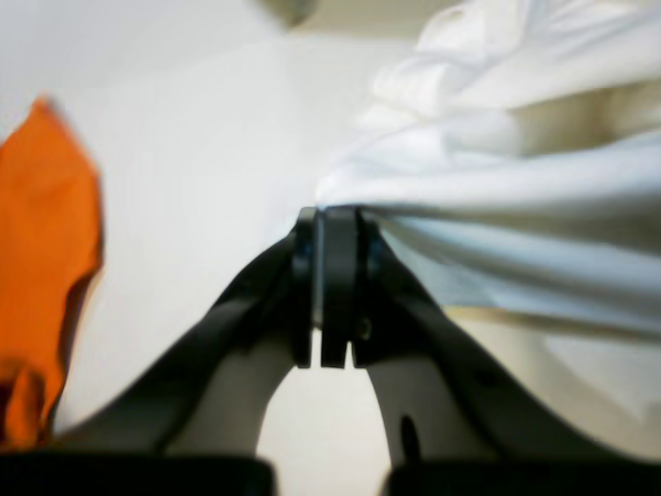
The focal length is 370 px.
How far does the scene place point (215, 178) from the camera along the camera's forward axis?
0.903 feet

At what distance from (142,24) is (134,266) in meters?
0.213

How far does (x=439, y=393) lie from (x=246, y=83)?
0.269 meters

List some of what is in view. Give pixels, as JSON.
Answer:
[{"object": "t-shirt", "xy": [543, 171]}]

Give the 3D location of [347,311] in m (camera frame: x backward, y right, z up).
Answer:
(-0.097, 0.004, -0.016)

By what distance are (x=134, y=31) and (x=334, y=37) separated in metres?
0.196

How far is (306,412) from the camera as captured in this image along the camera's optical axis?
22.9cm

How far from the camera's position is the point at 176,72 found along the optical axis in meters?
0.305

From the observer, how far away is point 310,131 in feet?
0.821

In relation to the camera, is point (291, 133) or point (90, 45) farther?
point (90, 45)

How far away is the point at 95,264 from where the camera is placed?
1.030 ft

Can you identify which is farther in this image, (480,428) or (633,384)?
(633,384)

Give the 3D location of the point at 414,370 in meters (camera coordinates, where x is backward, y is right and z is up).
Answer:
(-0.075, 0.017, -0.025)

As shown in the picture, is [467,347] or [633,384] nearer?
[467,347]

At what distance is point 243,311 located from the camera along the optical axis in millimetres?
78

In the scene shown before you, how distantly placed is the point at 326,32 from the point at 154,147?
15.9cm

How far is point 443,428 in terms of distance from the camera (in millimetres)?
64

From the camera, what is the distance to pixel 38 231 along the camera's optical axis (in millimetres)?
348
